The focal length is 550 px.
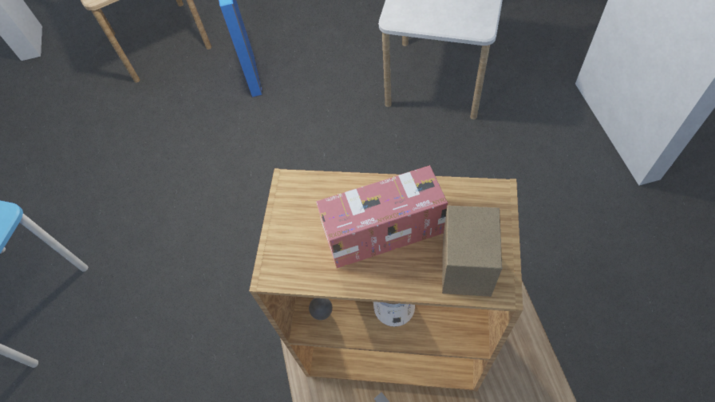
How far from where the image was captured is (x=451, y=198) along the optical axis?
0.82 m

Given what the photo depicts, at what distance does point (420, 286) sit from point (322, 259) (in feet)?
0.47

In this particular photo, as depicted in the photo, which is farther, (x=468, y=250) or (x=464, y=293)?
(x=464, y=293)

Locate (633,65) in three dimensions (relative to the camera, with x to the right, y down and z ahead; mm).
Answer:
(1005, -496, 2017)

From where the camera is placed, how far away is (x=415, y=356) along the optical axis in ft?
4.00

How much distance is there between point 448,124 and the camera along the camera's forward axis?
7.870ft

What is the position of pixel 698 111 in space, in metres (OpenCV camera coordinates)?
(1.109, -0.292, 1.799)

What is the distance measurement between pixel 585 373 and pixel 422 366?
2.993ft

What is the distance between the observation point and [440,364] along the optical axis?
1205 mm

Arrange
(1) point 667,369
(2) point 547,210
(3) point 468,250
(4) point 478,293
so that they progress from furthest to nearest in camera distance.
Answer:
(2) point 547,210
(1) point 667,369
(4) point 478,293
(3) point 468,250

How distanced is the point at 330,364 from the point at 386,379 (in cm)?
12.7

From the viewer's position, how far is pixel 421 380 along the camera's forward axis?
3.905 feet

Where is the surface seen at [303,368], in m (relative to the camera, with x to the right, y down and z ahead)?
(-0.112, 0.348, 1.151)

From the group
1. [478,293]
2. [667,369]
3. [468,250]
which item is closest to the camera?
[468,250]

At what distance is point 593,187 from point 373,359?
54.55 inches

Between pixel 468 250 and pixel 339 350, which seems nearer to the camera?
pixel 468 250

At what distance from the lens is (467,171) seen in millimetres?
2272

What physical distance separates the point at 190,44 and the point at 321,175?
2.19 metres

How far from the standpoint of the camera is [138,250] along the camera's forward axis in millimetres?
2198

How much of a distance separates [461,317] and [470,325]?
21 millimetres

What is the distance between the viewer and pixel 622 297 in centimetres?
196.2

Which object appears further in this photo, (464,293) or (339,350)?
(339,350)

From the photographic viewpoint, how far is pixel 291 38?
273.2 centimetres
